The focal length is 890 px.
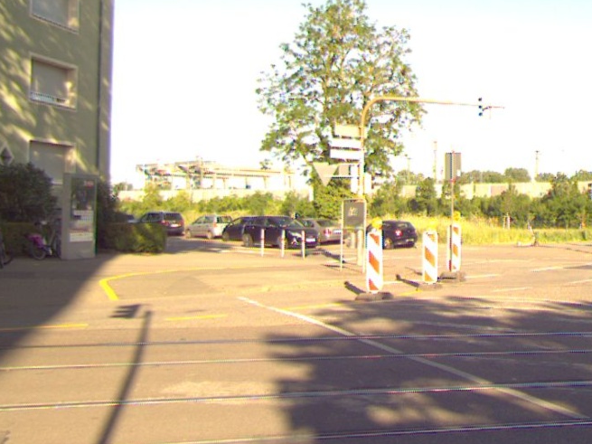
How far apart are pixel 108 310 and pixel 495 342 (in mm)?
6292

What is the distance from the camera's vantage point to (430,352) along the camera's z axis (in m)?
9.40

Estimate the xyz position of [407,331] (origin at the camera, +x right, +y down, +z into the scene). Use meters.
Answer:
(1.39, 1.31, 10.99)

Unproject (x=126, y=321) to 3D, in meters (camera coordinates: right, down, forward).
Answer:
(-2.13, 1.24, 12.25)

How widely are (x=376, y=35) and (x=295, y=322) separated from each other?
50509 mm

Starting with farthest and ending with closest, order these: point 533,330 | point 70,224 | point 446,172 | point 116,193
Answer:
point 116,193 > point 70,224 > point 446,172 > point 533,330

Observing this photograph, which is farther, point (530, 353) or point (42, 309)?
point (42, 309)

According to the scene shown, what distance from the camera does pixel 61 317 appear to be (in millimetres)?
12928

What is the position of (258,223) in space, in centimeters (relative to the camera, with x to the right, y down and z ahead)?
(-126, 7, 3463)

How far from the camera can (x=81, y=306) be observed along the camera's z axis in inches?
581

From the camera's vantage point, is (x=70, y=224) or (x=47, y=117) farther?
(x=47, y=117)

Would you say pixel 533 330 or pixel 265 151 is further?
pixel 265 151

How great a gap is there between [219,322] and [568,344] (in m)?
4.58

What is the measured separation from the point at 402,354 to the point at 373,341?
3.46ft

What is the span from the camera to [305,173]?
63437 millimetres

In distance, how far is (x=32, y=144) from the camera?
115 feet

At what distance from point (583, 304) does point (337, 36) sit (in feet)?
145

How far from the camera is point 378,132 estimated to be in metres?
56.8

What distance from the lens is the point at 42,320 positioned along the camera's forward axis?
12.3 metres

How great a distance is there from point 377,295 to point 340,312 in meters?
2.79

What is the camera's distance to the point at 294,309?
13.3m

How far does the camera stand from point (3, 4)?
3254cm

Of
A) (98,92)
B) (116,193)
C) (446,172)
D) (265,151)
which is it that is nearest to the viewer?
(446,172)
